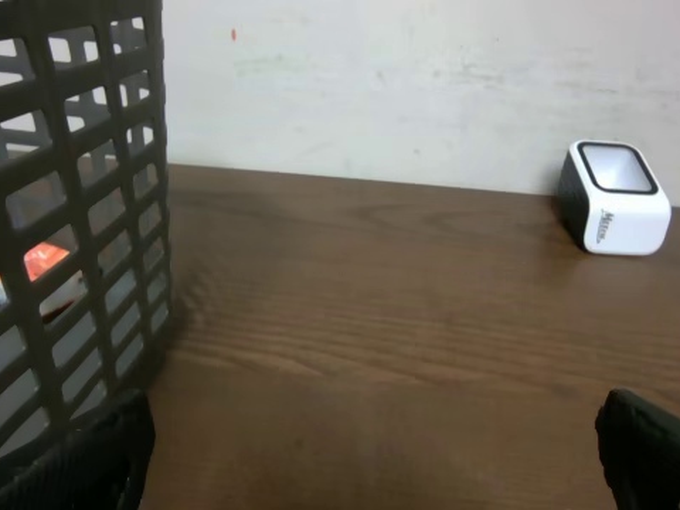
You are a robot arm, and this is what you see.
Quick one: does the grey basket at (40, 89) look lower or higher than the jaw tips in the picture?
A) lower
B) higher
B) higher
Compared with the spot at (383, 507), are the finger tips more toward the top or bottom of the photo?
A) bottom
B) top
B) top
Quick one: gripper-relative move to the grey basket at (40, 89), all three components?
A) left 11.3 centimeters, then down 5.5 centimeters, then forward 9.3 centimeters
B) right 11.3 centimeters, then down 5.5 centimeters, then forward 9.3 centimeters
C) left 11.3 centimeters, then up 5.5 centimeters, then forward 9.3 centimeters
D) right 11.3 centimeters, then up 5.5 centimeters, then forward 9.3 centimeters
C) left 11.3 centimeters, then up 5.5 centimeters, then forward 9.3 centimeters
